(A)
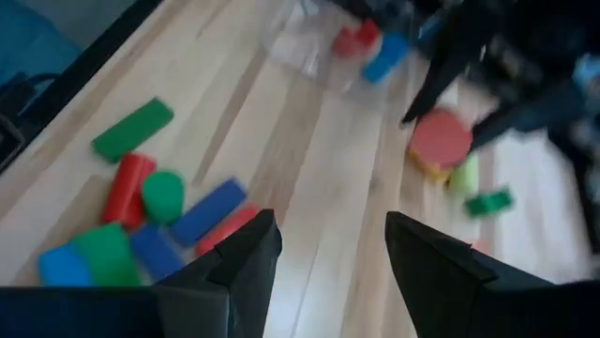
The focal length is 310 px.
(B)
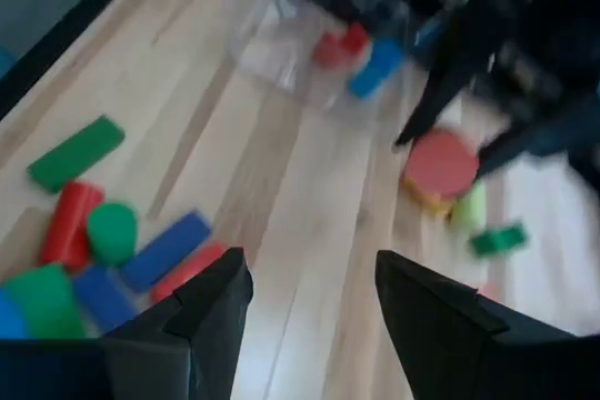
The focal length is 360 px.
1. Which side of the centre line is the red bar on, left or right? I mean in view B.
Left.
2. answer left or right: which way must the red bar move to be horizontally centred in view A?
Right.
